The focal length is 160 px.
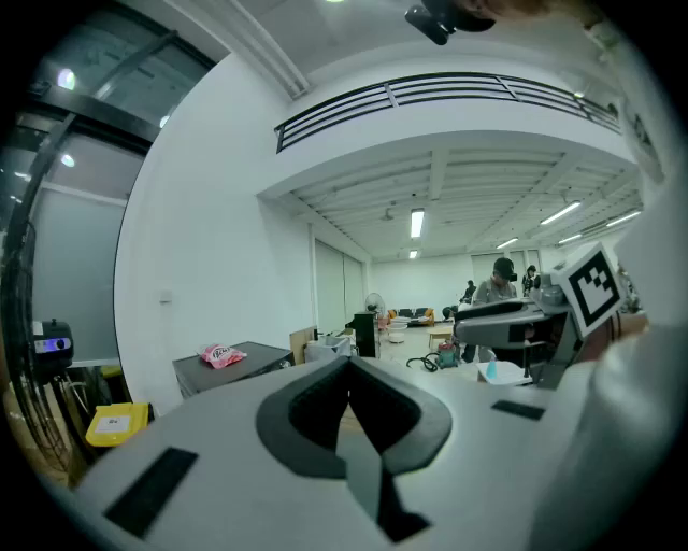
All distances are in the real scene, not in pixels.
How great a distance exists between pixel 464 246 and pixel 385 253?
2.95 metres

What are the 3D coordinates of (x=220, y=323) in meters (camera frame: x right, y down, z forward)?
(-1.066, 0.407, 1.197)

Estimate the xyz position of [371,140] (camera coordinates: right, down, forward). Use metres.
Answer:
(0.246, -1.165, 1.128)

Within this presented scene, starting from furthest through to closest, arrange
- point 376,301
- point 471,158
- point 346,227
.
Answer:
point 376,301
point 346,227
point 471,158

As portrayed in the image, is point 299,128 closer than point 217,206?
No

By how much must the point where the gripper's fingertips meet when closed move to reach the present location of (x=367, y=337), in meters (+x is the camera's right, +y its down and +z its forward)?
(0.478, 1.144, 2.965)

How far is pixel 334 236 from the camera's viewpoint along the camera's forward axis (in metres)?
3.36

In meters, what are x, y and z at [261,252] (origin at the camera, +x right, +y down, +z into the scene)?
(-0.917, -0.281, 1.716)

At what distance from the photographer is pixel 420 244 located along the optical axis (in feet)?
15.29

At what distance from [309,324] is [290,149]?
2381 millimetres

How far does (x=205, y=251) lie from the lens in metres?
1.12

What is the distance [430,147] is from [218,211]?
6.529ft

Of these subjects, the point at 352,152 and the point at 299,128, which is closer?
the point at 352,152

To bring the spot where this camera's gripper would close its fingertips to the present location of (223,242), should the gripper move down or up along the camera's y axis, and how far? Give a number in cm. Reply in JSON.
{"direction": "up", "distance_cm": 37.0}

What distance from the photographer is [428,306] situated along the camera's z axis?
17.641 ft

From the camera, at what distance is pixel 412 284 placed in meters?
5.65

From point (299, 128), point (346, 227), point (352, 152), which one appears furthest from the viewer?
point (346, 227)

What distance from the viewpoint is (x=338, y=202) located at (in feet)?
8.14

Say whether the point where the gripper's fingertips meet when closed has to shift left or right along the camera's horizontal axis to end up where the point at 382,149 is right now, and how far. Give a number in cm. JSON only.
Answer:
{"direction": "right", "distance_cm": 33.1}

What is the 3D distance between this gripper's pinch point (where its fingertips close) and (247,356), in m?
1.07

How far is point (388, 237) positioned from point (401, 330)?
2.93 m

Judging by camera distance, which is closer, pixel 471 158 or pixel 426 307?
pixel 471 158

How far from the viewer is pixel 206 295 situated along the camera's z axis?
1.11 metres

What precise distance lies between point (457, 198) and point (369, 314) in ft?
8.60

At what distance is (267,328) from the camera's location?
66.20 inches

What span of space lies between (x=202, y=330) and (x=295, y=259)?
1.50 m

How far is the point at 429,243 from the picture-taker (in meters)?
4.63
